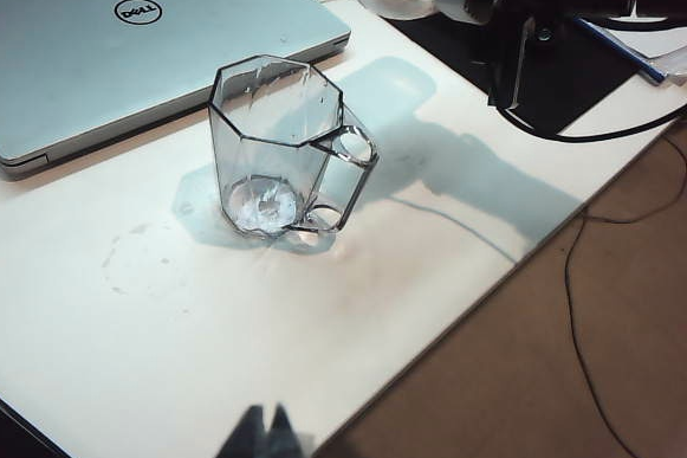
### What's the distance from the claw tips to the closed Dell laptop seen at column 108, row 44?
Close to 42.2 centimetres.

